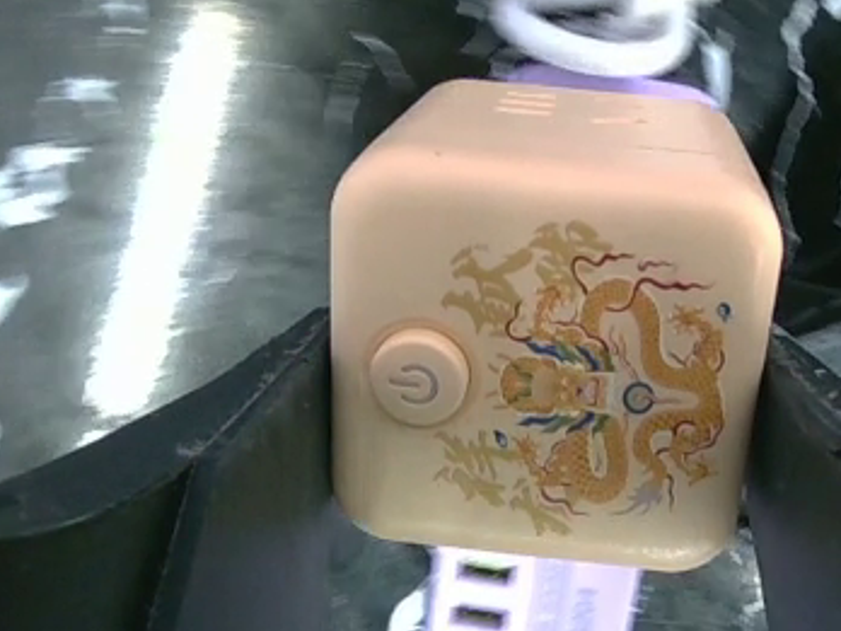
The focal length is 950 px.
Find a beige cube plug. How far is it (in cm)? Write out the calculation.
Pixel: (557, 332)
Edge pixels: (331, 299), (766, 345)
Size in pixels = √((766 - 331)² + (345 - 299)²) = 437 px
Physical size ≈ 5.4 cm
Distance from the camera = focal length · physical size / size in pixels = 950 · 5.4 / 437 = 11.7 cm
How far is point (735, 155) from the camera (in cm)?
12.9
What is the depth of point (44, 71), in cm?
21.3
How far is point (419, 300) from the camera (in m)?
0.115
